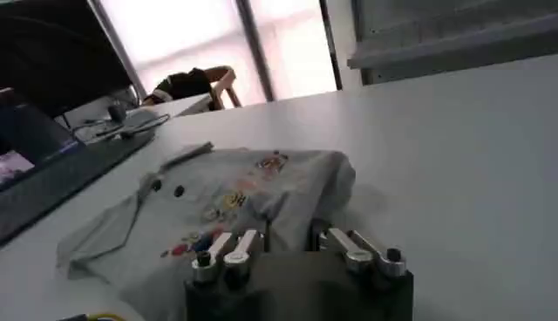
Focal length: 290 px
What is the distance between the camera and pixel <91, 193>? It's roughly 19.0 in from the lens.
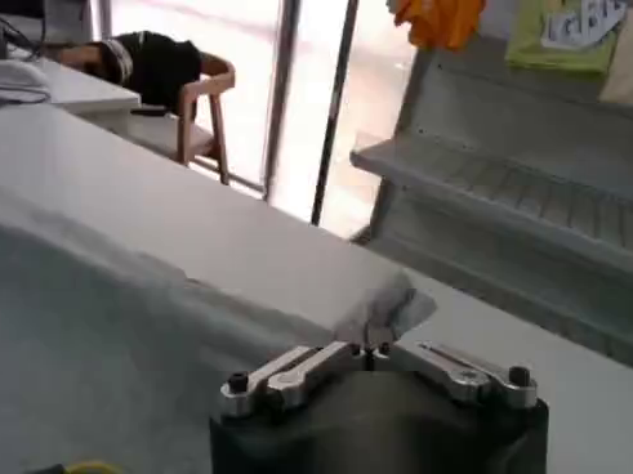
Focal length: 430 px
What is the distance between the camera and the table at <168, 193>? It's roughly 22.5 in from the lens.
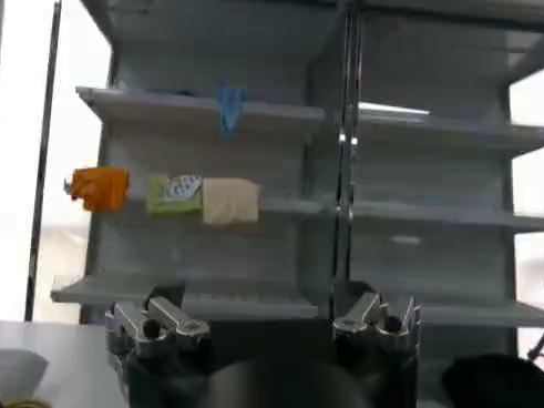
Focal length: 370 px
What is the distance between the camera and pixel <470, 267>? It's roughly 67.7 in from the lens.
